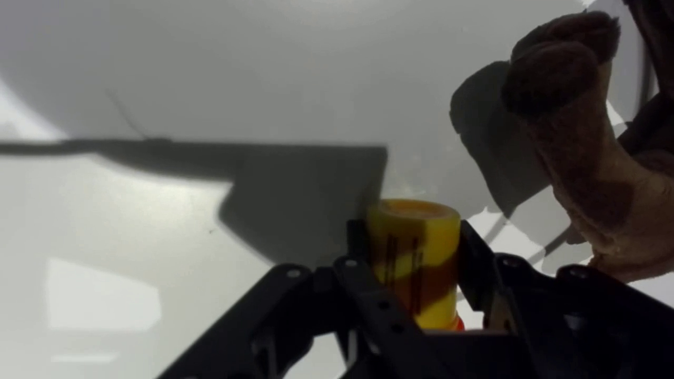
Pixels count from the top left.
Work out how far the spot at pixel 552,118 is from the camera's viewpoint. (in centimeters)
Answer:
13.3 cm
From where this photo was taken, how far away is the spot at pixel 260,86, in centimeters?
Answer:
14.9 cm
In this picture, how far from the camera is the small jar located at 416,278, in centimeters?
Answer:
14.4 cm
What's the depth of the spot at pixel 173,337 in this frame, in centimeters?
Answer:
17.9 cm
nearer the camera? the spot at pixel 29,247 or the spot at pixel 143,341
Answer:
The spot at pixel 29,247
